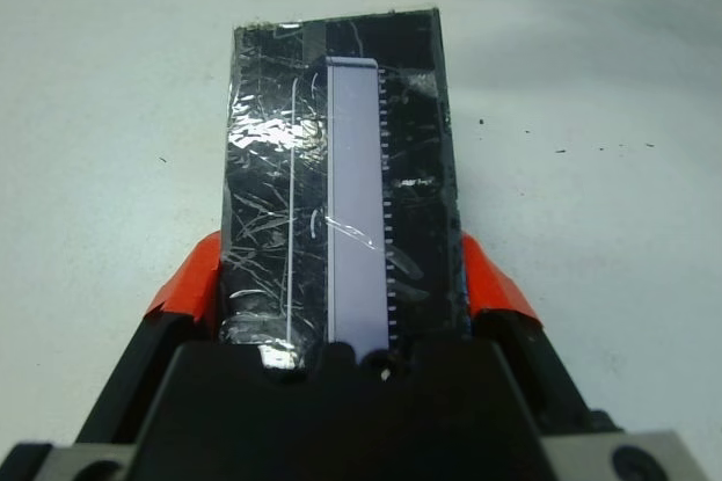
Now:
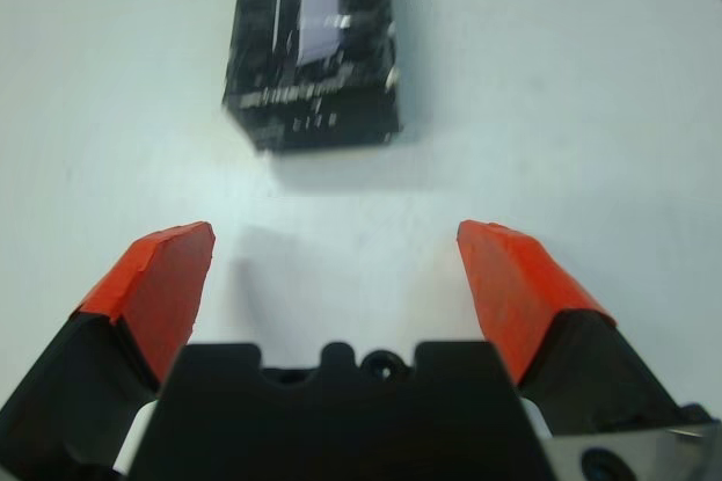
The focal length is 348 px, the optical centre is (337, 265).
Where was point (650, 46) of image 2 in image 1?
[716, 336]
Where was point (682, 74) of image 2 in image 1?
out of view
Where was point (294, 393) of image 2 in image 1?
on the gripper
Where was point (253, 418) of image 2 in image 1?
on the gripper
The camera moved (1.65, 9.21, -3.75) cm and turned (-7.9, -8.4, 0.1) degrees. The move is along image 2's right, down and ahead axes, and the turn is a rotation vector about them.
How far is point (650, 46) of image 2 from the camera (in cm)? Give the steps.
In image 1: (716, 336)
Lens distortion: too large to triangulate
Depth ≈ 12.8 cm
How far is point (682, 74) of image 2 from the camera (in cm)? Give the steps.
In image 1: out of view, so can't triangulate
Depth ≈ 12.3 cm
